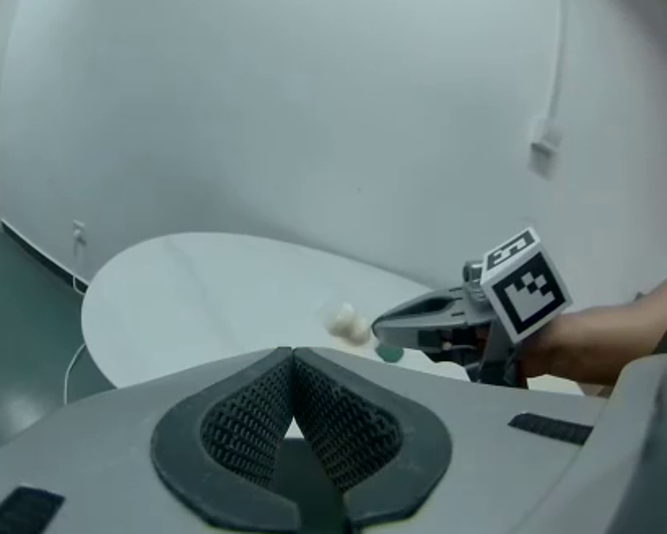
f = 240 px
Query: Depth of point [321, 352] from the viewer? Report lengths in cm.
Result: around 11.1 centimeters
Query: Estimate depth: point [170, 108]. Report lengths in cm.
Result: around 60.9 centimeters
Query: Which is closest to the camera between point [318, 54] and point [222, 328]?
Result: point [222, 328]
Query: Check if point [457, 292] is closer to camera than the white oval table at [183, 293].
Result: yes
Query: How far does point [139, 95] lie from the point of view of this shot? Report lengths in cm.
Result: around 58.1 centimeters
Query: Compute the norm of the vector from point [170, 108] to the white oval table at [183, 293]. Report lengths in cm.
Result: around 69.3 centimeters
